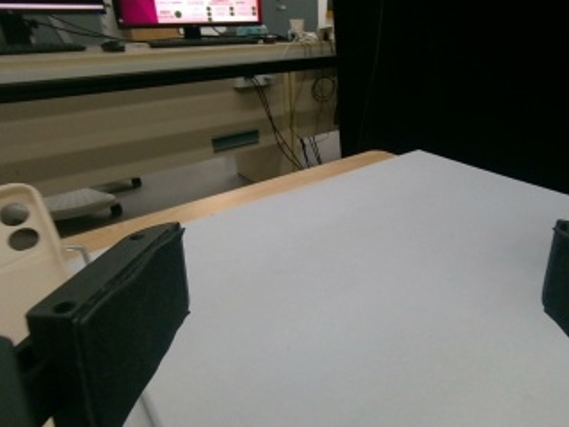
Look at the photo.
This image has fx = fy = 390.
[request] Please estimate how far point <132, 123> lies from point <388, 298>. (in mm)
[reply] 1323 millimetres
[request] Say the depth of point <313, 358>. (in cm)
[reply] 28 centimetres
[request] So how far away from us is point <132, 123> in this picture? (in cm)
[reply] 143 centimetres
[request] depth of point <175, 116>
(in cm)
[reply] 150 centimetres
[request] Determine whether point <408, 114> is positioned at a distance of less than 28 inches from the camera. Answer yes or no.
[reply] No
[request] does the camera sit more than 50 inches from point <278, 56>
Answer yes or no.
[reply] Yes
